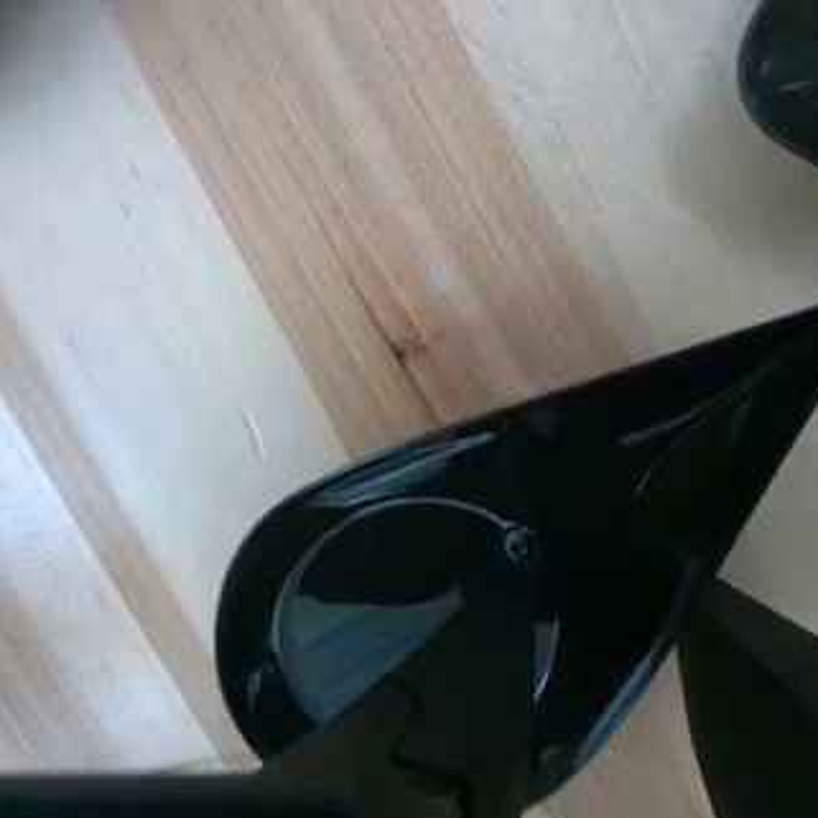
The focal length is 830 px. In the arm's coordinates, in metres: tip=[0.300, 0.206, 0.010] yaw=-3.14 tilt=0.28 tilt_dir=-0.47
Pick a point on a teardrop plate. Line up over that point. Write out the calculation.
Teardrop plate: at (477, 587)
Spot straight below the gripper: (607, 603)
Offset right in the image ≈ -0.013 m
Offset up in the image ≈ 0.006 m
Image right, in the arm's axes = (cos(yaw), sin(yaw)) = (cos(-3.14), sin(-3.14)) = (-1.000, -0.002)
Image up, in the arm's axes = (-sin(yaw), cos(yaw)) = (0.002, -1.000)
Move = offset right × image right + offset up × image up = -0.013 × (-1.000, -0.002) + 0.006 × (0.002, -1.000) = (0.013, -0.006) m
Target = tip + move = (0.300, 0.206) + (0.013, -0.006) = (0.313, 0.200) m
Length of the move = √(0.013² + (-0.006)²) = 0.014 m
Lined up before the move (within 0.02 m)? 0.014 < 0.02, so yes
